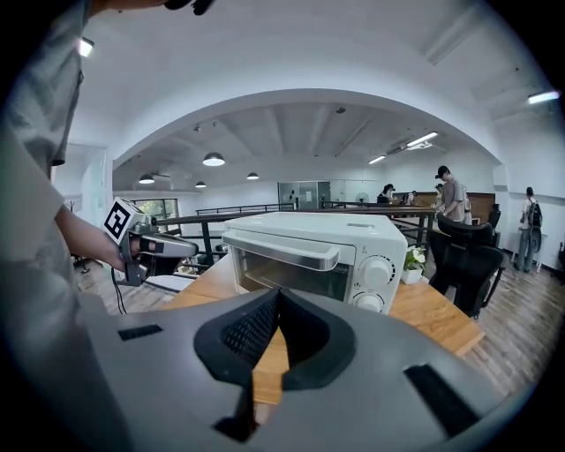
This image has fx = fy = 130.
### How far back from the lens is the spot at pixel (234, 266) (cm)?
approximately 40.7 cm

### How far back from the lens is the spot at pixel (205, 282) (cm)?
approximately 51.2 cm

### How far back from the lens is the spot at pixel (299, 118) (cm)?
approximately 306.4 cm

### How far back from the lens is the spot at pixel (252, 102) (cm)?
approximately 109.8 cm

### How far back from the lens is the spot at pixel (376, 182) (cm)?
approximately 516.6 cm

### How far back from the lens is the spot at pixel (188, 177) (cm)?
approximately 552.7 cm

